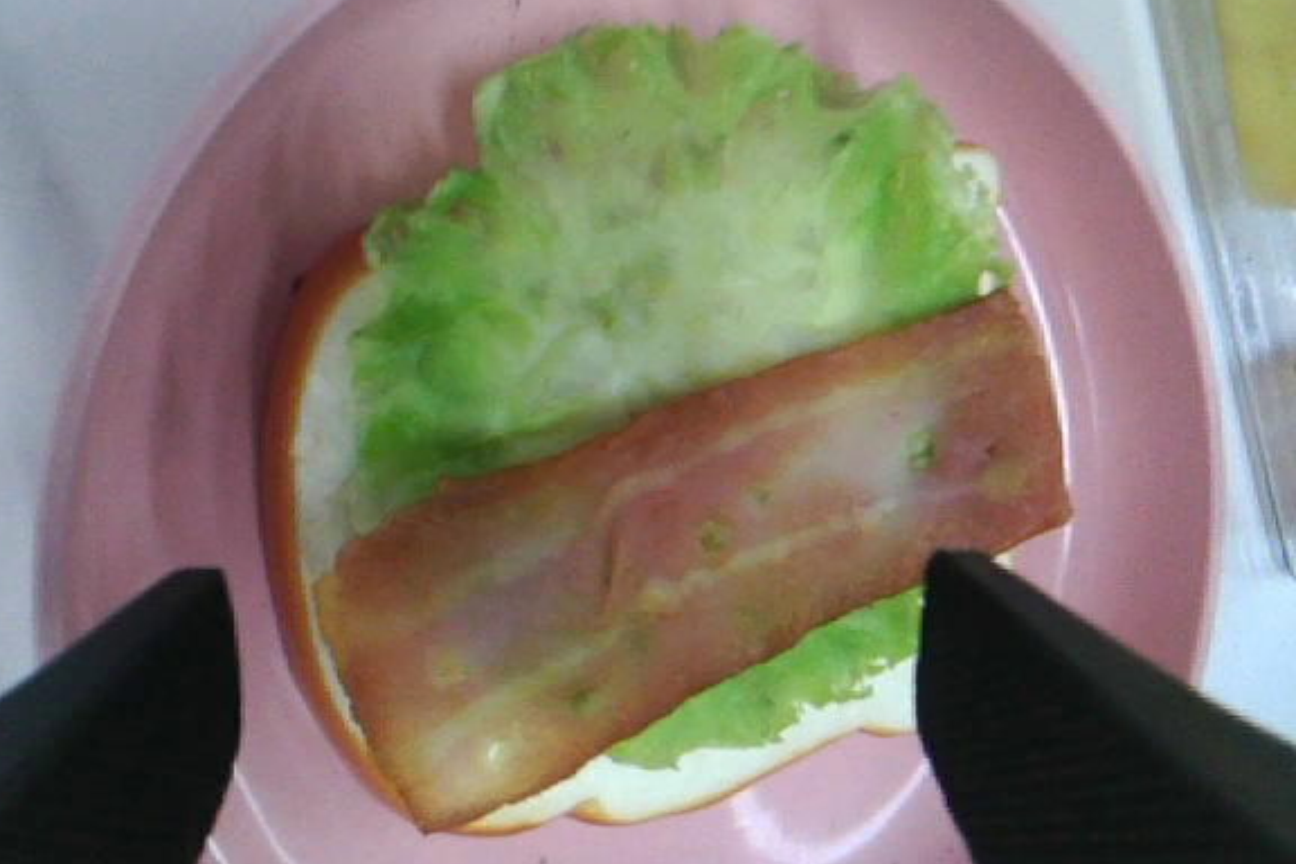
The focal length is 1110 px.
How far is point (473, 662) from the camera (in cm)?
15.4
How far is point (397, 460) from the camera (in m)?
0.153
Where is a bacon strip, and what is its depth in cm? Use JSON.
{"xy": [534, 610], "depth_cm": 15.7}
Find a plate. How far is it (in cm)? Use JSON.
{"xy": [343, 115], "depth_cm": 16.3}
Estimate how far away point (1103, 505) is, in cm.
22.6
